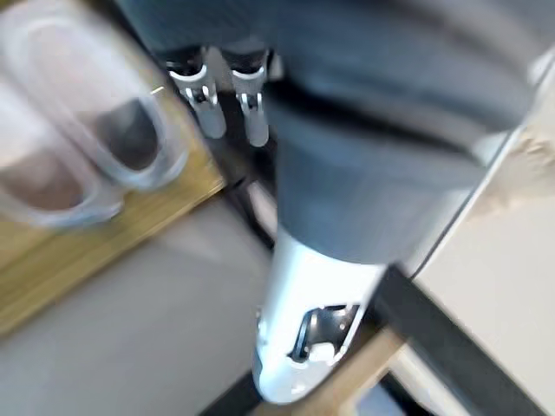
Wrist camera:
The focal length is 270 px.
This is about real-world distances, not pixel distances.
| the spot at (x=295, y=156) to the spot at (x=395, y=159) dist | 2.6 centimeters |
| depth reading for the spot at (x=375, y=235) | 8.4 centimeters |
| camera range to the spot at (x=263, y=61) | 13.7 centimeters |
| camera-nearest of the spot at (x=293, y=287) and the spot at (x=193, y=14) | the spot at (x=193, y=14) |
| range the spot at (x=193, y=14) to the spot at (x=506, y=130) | 9.0 centimeters |
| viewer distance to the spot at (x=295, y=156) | 7.5 centimeters |
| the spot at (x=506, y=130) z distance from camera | 6.9 centimeters |
